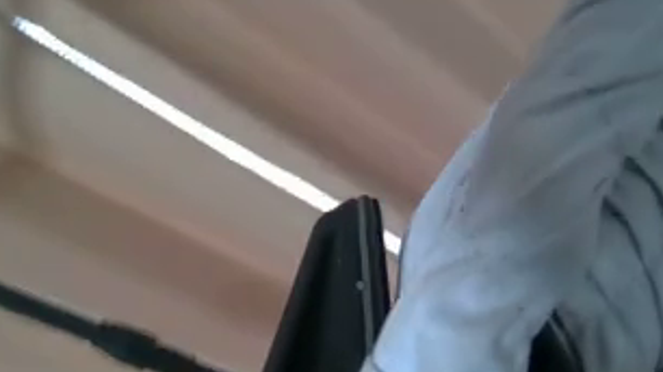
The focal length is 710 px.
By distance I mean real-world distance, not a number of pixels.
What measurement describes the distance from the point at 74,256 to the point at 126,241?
2.14 inches

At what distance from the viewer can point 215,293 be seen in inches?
31.83

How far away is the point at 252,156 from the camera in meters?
0.734

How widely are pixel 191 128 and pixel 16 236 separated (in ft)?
0.644

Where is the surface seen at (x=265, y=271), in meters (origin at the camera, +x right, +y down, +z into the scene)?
(-0.079, 0.104, 0.845)

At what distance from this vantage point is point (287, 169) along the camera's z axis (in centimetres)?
75.3

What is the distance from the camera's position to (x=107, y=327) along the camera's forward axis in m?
0.565

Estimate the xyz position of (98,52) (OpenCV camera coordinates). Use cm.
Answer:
(-20.1, -11.3, 63.0)

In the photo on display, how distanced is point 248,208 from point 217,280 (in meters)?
0.098

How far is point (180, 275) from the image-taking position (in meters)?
0.782

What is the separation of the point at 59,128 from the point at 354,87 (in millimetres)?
297

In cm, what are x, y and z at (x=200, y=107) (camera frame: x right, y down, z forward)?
(-12.4, -7.3, 68.4)

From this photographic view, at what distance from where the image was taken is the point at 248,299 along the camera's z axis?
835mm

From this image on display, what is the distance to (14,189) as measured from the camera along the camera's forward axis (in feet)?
2.209

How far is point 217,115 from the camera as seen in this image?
0.696 metres

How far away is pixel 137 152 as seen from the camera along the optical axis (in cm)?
70.0

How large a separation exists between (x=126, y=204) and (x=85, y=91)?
13.5cm

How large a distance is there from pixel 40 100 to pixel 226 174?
0.189m
